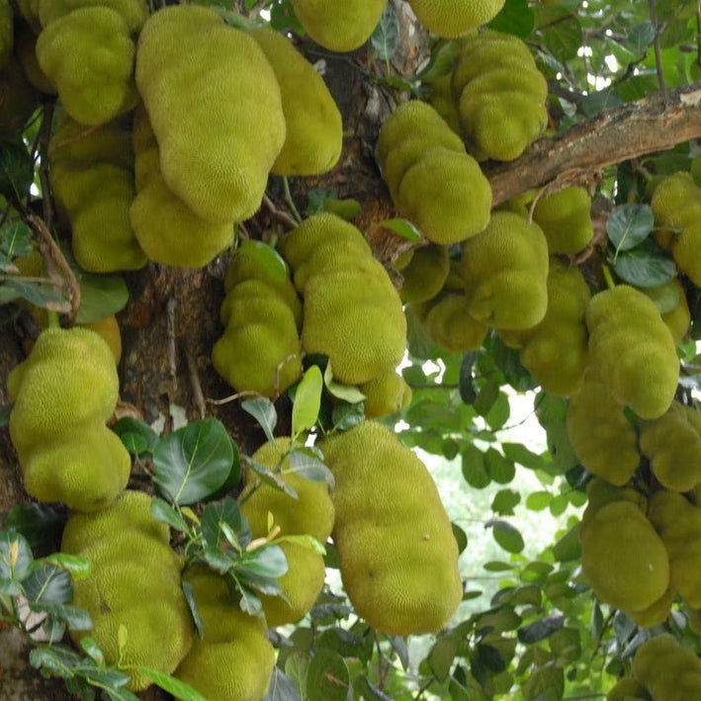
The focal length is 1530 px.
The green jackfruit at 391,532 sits 273 centimeters from the camera.
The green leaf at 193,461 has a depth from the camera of 264 centimeters.
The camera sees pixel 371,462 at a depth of 290 centimeters.
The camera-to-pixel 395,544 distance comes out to 270 centimeters.
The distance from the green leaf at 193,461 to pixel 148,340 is 53 centimeters.
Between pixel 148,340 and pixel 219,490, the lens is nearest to pixel 219,490.
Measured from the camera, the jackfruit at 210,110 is 267 centimeters away.
